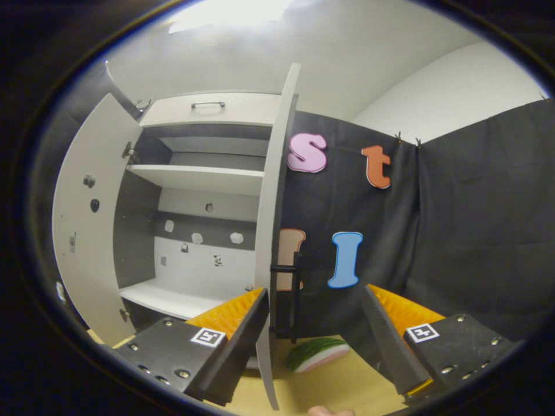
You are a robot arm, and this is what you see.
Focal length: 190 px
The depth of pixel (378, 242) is 77.2 centimetres.
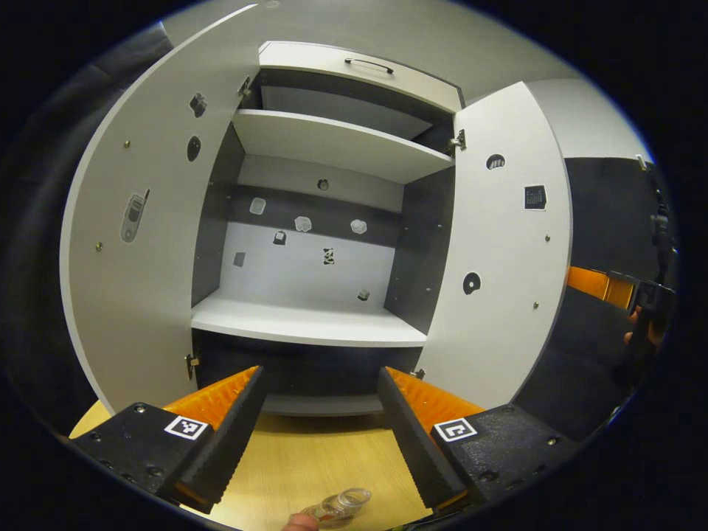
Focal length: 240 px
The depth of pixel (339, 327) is 43.8 centimetres.
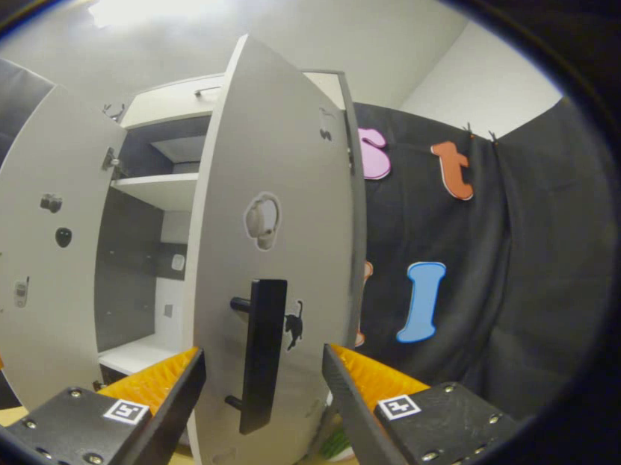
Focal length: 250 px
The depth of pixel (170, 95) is 40.5 centimetres.
